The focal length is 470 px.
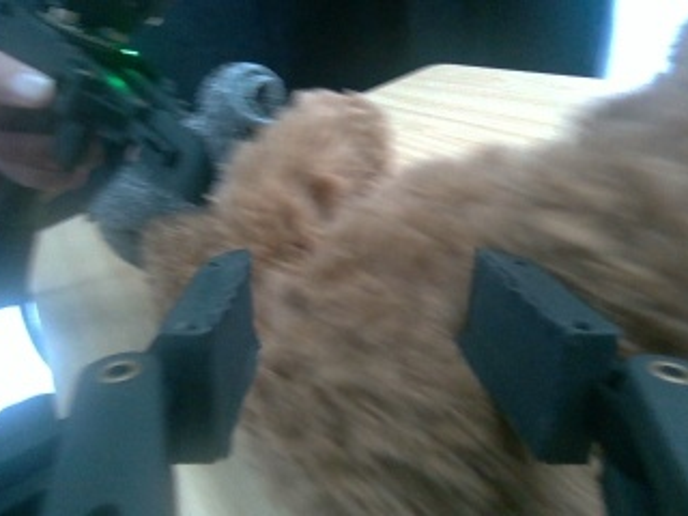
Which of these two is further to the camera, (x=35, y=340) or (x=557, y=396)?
(x=35, y=340)

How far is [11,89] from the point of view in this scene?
0.652 feet

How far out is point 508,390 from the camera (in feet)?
0.261

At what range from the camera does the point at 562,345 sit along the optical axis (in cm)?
6.8

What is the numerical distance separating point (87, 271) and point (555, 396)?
0.397 metres

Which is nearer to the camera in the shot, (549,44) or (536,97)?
(536,97)

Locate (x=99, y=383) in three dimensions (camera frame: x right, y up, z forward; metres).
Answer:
(-0.033, -0.017, 0.062)

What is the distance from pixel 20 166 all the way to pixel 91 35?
0.247ft

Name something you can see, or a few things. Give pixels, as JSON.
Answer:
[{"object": "grey knit", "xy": [237, 91]}]

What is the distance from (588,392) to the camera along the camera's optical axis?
69mm

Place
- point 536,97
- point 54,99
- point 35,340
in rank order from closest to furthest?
point 54,99
point 35,340
point 536,97

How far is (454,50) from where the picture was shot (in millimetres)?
1438

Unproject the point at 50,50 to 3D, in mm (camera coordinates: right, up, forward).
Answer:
(-127, 90, 195)

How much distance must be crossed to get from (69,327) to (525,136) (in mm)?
417

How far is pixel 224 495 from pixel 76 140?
0.174 m

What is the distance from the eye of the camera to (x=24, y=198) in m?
0.245

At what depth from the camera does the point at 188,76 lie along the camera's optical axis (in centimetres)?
103.8

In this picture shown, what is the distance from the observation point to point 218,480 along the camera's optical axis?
0.683 ft
